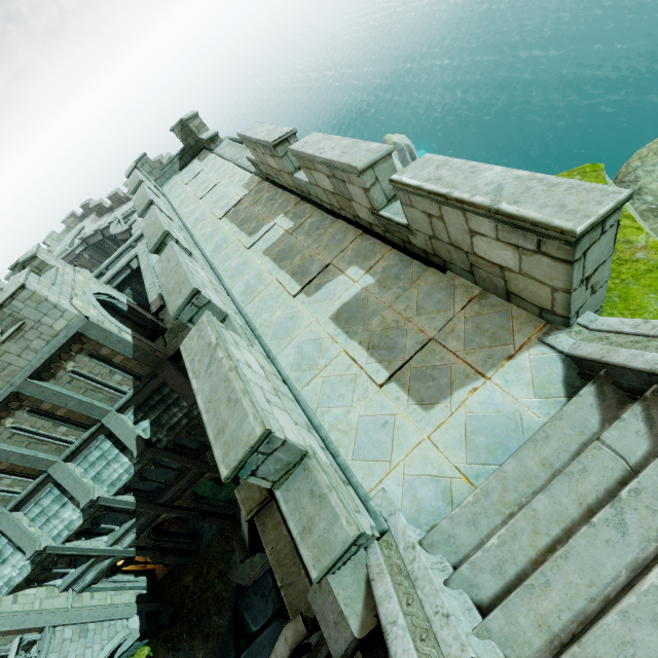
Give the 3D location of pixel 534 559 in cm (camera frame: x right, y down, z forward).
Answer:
(146, 165, 235)

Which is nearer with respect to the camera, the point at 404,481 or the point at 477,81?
the point at 404,481

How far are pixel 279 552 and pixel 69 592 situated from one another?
17.7 m

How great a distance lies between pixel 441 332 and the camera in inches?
163

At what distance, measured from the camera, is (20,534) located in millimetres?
14453

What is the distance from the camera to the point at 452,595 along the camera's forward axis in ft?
7.98

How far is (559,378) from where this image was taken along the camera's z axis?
326 cm

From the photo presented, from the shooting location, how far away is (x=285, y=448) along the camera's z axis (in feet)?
10.5

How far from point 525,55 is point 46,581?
94.7 meters

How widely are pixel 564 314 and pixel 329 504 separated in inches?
116

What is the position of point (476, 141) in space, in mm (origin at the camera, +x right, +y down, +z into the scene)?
(21497, -27339, 47938)

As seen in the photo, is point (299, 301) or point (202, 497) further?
point (202, 497)

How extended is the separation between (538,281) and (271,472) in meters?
3.23

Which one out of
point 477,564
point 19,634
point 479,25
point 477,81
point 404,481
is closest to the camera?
point 477,564

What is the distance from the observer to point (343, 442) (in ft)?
13.1

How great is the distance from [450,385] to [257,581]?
21.2 metres

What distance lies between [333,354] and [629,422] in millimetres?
3208

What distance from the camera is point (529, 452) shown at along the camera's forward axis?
2889 millimetres

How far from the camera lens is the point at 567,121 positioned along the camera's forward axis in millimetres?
42000

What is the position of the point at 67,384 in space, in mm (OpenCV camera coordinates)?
(-10507, 2209, 13211)

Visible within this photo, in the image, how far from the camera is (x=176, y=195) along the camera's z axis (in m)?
13.1

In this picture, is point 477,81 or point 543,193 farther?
point 477,81

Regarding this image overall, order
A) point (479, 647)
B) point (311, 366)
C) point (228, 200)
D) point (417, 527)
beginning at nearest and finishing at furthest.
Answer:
point (479, 647), point (417, 527), point (311, 366), point (228, 200)
